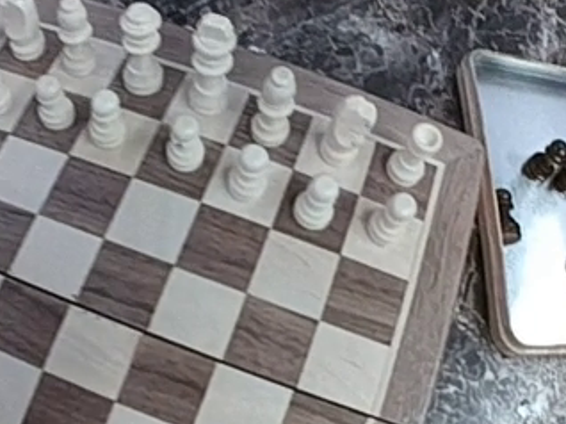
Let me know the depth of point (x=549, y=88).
342 millimetres

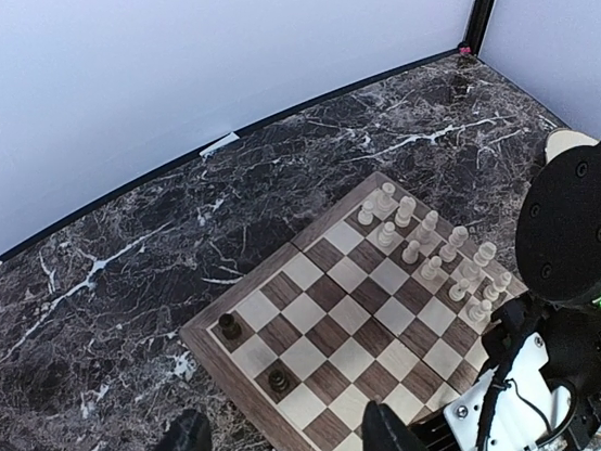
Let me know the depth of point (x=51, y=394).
301 millimetres

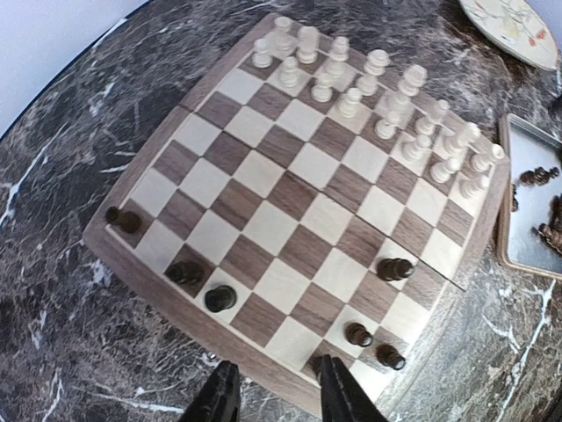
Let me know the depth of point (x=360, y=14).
298 millimetres

